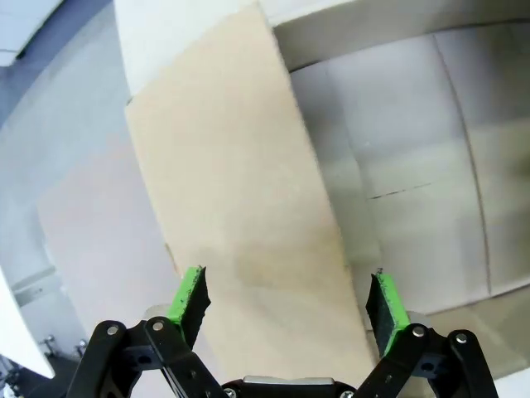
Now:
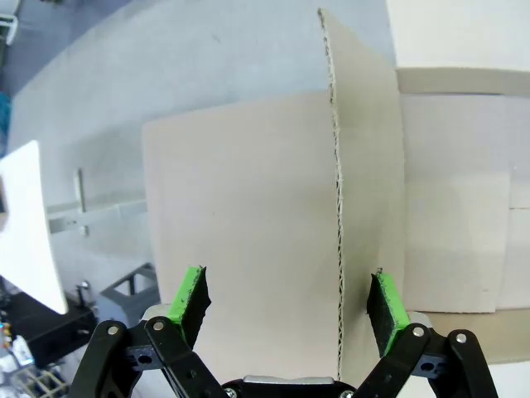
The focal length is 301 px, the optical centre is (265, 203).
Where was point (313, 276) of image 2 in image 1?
hidden
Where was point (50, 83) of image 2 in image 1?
[0, 158]
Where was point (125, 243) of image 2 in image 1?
hidden
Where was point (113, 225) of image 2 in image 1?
hidden
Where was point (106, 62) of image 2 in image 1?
[43, 127]
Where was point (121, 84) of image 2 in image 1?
[60, 145]
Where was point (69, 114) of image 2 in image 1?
[24, 185]
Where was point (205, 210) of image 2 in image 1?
[92, 267]
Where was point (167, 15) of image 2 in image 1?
[85, 68]
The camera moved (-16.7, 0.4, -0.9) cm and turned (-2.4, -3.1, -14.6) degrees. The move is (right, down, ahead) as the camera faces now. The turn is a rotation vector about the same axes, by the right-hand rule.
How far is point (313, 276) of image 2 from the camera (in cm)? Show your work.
Same point in image 1: hidden, so can't triangulate
Depth by eye ≈ 36.1 cm
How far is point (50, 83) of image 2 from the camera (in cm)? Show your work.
Same point in image 1: (0, 158)
Lens distortion: too large to triangulate
Depth by eye ≈ 186.3 cm
